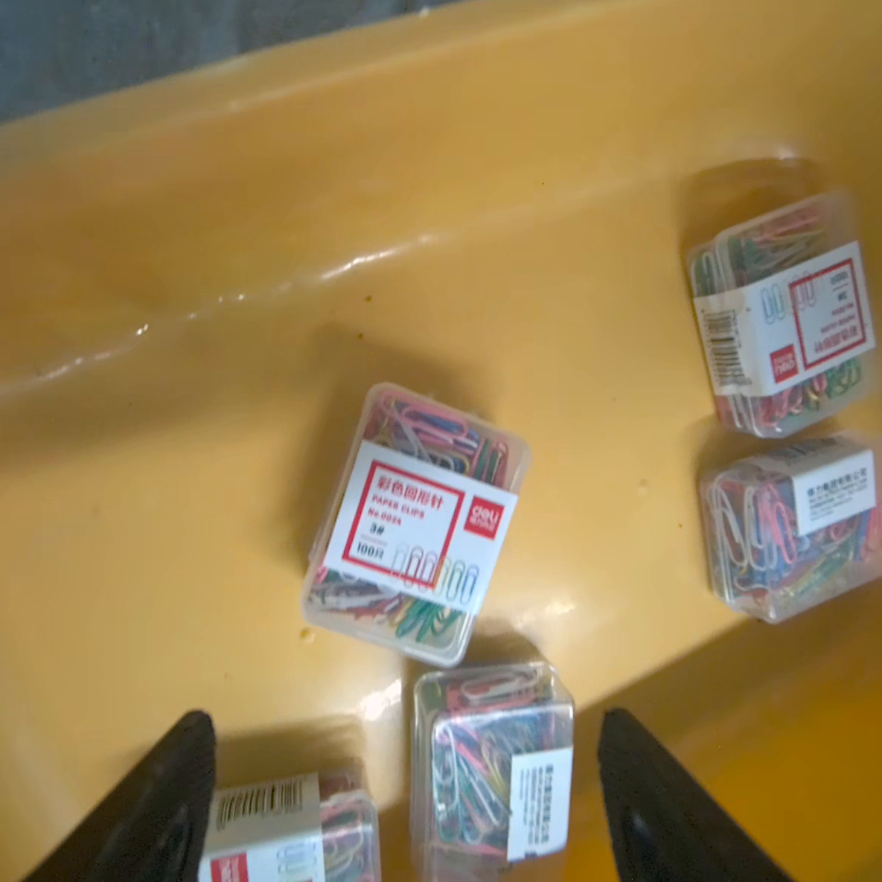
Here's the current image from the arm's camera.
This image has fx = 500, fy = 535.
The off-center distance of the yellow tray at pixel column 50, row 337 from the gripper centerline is 10.0 centimeters left.
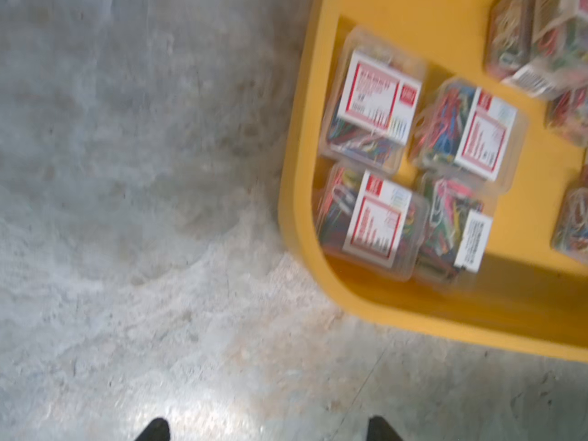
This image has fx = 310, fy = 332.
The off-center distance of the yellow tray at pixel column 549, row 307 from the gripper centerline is 24.5 centimeters right.
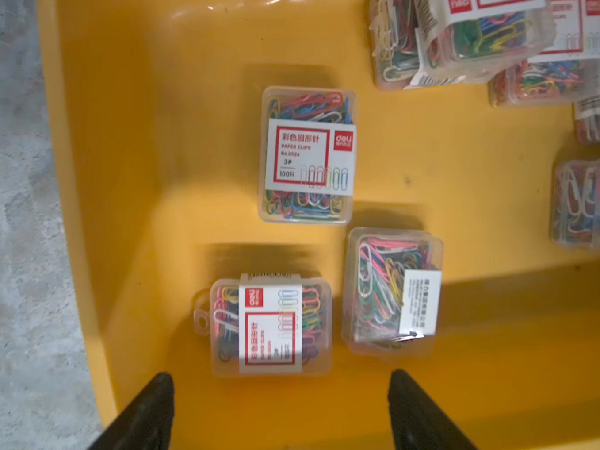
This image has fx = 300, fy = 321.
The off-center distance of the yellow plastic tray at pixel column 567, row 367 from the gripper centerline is 17.2 centimeters right.
